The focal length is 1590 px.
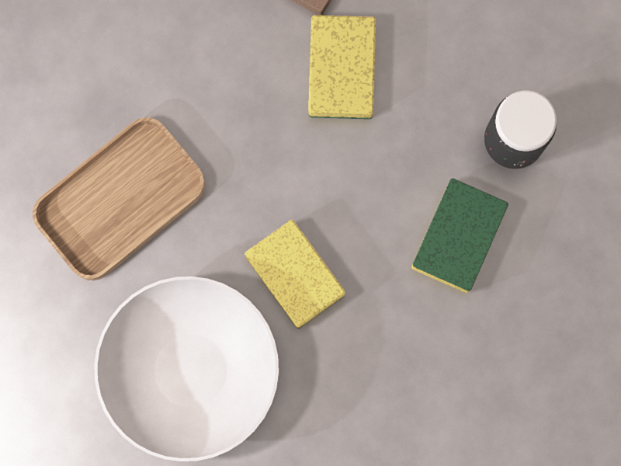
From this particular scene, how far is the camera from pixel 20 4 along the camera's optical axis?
5.612 feet

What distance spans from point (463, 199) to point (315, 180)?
0.159 m

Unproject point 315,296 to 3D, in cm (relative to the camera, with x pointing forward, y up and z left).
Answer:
(163.7, -6.5, -0.5)

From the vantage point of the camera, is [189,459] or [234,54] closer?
[189,459]

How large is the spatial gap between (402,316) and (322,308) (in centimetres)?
8.8

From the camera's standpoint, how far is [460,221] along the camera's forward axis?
164.7 centimetres

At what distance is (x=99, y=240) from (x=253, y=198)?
0.550 feet

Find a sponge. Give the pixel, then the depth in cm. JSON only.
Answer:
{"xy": [341, 67], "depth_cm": 166.9}

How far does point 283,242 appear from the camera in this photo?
164.5cm

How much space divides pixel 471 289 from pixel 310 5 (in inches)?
13.60

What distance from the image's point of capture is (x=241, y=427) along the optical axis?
5.301 feet

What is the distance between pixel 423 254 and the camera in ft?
5.390

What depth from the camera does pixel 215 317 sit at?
165.1cm

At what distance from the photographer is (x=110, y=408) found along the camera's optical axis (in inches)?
63.30

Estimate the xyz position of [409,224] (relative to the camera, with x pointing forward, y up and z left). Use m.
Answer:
(1.675, 0.009, -0.104)

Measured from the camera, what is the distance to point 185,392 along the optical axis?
1649mm
